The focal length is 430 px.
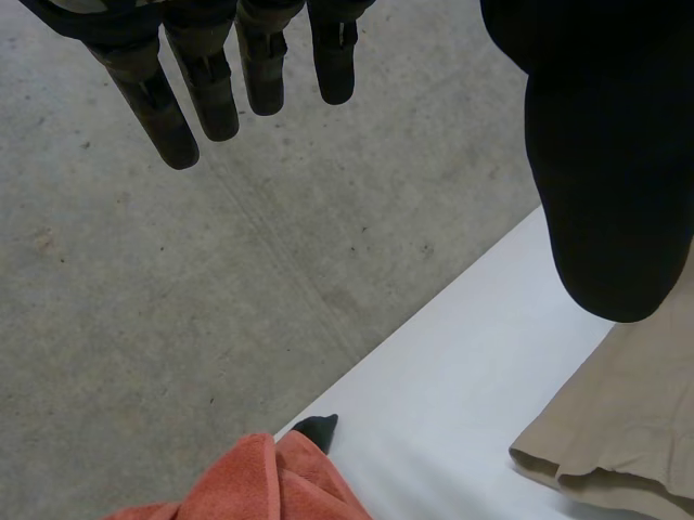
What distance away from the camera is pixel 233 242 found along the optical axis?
2.088 feet

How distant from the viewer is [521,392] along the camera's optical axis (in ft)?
1.216

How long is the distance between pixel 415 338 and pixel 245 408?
10.71 inches

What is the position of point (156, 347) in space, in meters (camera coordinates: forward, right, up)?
(0.592, -0.267, -0.117)

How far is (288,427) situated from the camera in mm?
626

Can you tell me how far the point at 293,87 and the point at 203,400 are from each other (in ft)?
1.644

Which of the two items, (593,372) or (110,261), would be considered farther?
(110,261)

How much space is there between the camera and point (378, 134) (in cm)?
72.7

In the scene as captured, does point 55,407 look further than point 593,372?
Yes

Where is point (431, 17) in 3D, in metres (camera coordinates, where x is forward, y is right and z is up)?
(0.778, 0.153, 0.453)

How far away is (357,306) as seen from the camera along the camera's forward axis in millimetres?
695

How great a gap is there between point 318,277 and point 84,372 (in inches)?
13.67

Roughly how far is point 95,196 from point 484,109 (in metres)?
0.675

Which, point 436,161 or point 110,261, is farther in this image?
point 436,161

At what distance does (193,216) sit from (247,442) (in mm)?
354

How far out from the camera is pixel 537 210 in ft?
2.672

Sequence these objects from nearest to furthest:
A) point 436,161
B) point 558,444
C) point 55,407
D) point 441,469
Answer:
point 558,444 < point 441,469 < point 55,407 < point 436,161

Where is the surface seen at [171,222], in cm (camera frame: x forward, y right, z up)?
(60.9, -25.3, 5.9)

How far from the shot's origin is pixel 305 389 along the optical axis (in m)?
0.658

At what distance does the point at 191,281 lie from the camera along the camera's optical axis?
2.011 ft

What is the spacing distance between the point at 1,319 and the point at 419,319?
0.576 meters

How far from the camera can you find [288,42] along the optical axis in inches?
27.10

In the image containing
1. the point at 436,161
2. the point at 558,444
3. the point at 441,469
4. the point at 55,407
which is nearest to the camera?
the point at 558,444
